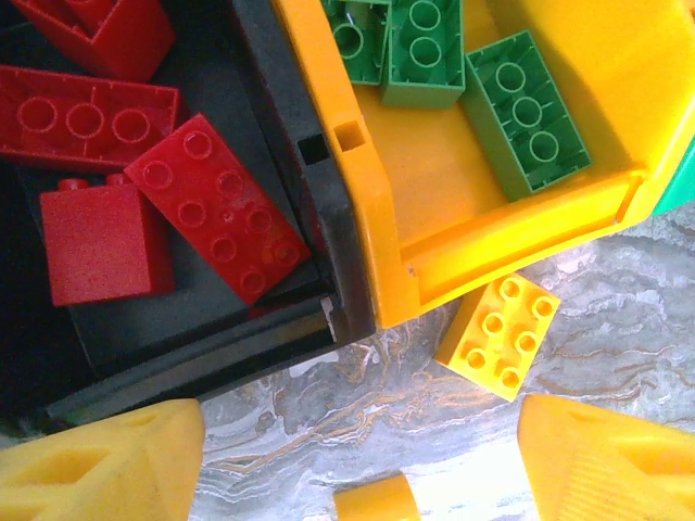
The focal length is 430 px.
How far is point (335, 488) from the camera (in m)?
0.180
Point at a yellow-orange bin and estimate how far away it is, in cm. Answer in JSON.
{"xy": [434, 185], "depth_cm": 19.0}
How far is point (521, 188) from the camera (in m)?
0.176
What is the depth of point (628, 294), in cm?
20.3
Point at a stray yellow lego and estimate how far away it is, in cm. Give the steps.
Location: (498, 335)
Opposite edges: (473, 381), (524, 278)
Apparent span = sqrt((524 - 473)^2 + (381 - 278)^2) = 115 px
Actual span ≈ 4.7 cm
Distance from the camera = focal length * actual span / apparent span = 430 * 4.7 / 115 = 17.6 cm
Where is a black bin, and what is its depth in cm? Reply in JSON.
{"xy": [277, 121], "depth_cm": 11.6}
